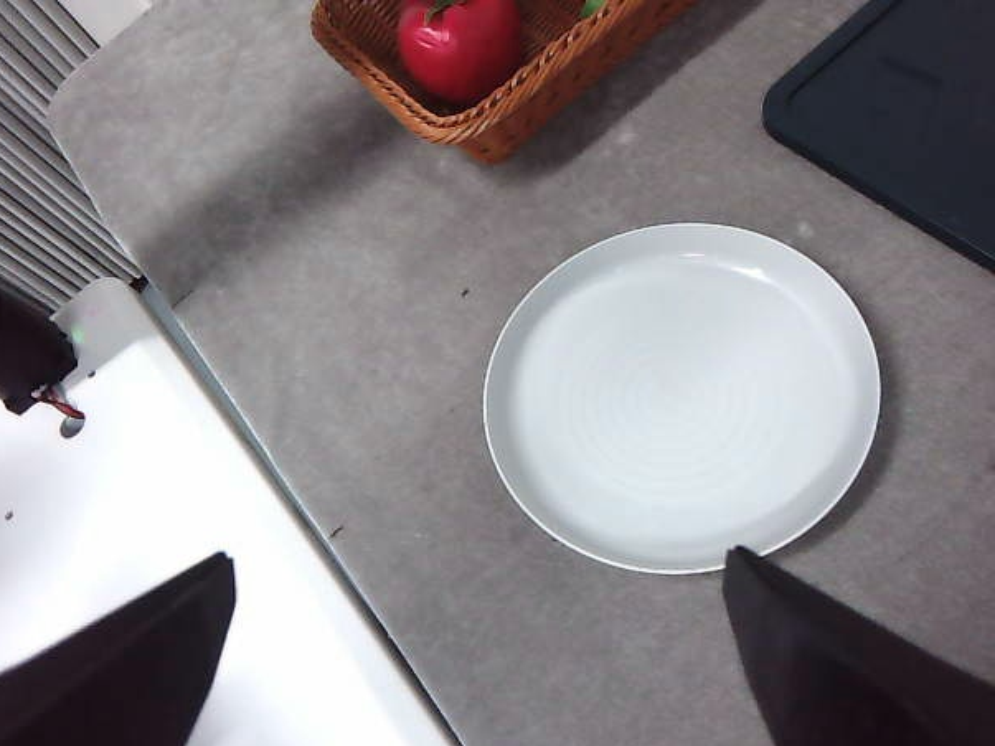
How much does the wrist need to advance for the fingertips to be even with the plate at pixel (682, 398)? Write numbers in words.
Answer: Twenty-four centimetres.
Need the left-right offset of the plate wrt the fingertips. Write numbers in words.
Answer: Right ten centimetres.
